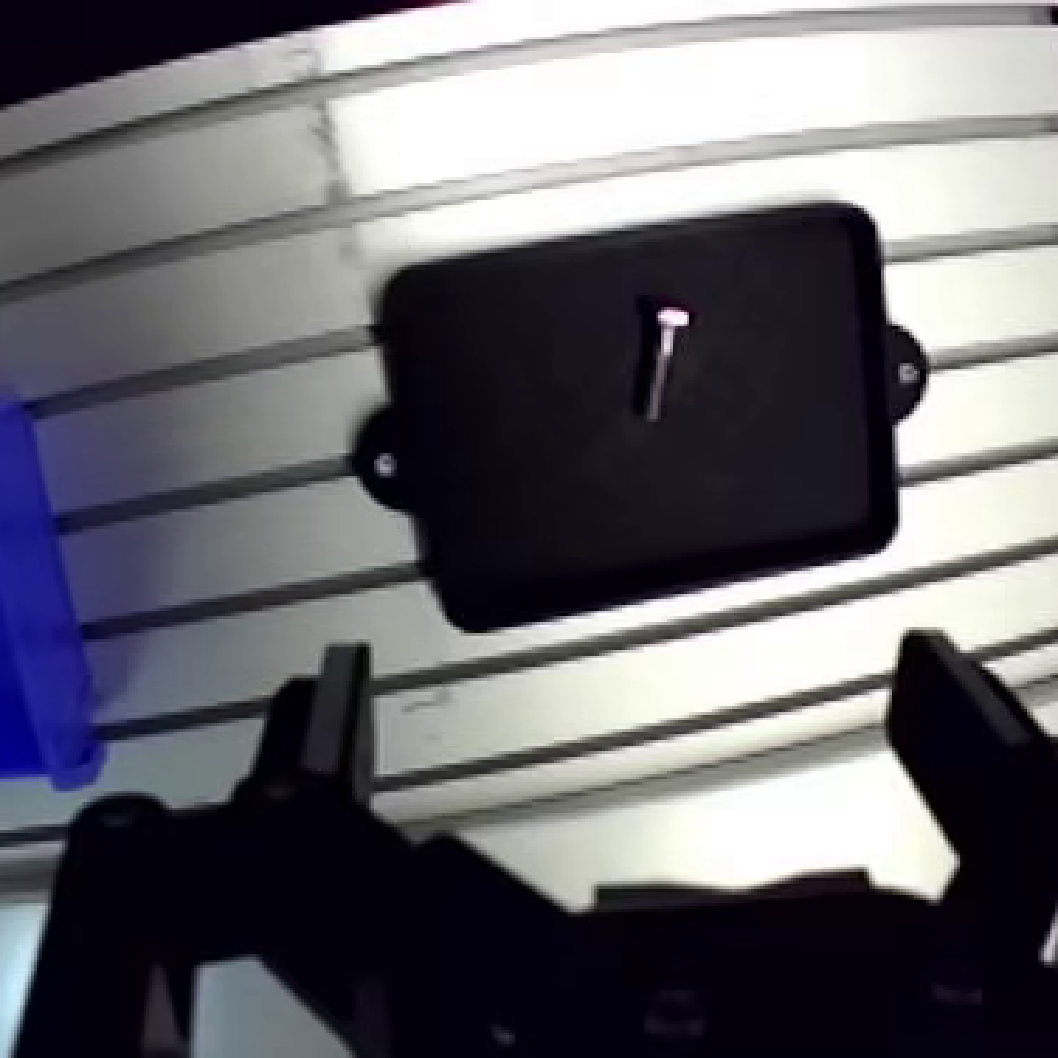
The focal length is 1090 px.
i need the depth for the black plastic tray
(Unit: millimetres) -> 428 mm.
